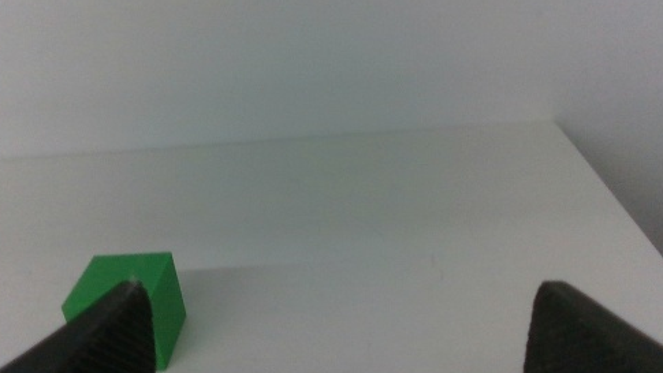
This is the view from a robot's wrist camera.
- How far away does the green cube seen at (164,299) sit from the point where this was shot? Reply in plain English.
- The camera sees the green cube seen at (164,299) at a depth of 37.2 centimetres.
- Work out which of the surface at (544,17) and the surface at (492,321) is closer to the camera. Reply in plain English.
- Between the surface at (544,17) and the surface at (492,321), the lens is nearest to the surface at (492,321).
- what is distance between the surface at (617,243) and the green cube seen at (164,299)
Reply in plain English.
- The Euclidean distance from the surface at (617,243) to the green cube seen at (164,299) measures 32.2 centimetres.
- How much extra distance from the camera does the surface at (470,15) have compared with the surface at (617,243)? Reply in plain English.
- Seen from the camera, the surface at (470,15) lies further off than the surface at (617,243) by about 13.0 centimetres.
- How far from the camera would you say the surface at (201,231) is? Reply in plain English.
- The surface at (201,231) lies at roughly 49.8 centimetres from the camera.
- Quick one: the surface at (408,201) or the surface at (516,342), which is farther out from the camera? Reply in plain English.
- Given the surface at (516,342) and the surface at (408,201), the farther one from the lens is the surface at (408,201).
